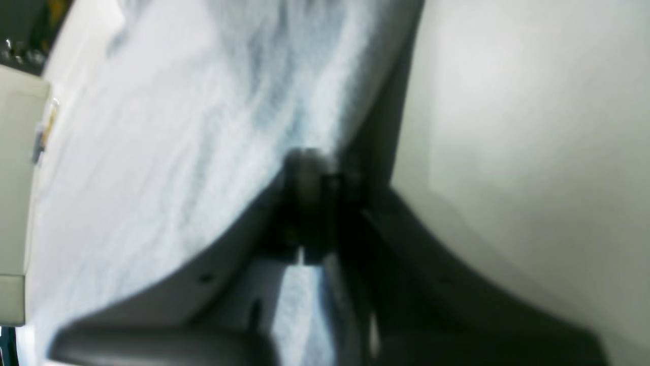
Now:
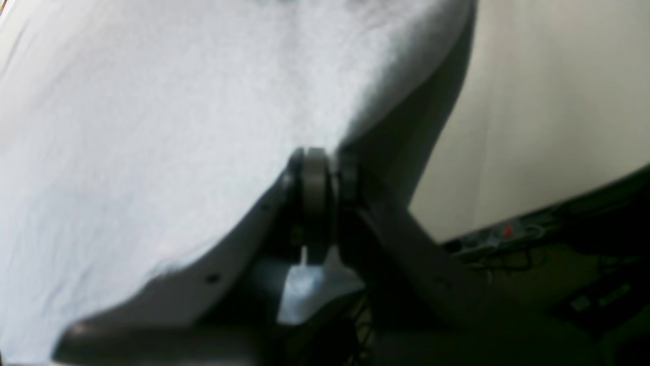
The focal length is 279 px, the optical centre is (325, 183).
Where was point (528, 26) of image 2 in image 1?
out of view
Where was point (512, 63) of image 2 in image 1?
out of view
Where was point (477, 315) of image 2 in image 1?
on the gripper
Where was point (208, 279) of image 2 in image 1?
on the gripper
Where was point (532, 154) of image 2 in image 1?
out of view
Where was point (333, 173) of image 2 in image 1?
on the gripper
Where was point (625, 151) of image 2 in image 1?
out of view
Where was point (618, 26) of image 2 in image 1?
out of view
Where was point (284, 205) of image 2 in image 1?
on the gripper
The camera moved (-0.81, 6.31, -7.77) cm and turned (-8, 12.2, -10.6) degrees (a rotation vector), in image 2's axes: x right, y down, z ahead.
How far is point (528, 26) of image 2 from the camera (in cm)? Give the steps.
Same point in image 1: out of view, so can't triangulate
Depth by eye: about 12.7 cm
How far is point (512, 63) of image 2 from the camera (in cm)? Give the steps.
Same point in image 1: out of view, so can't triangulate
Depth by eye: about 12.9 cm
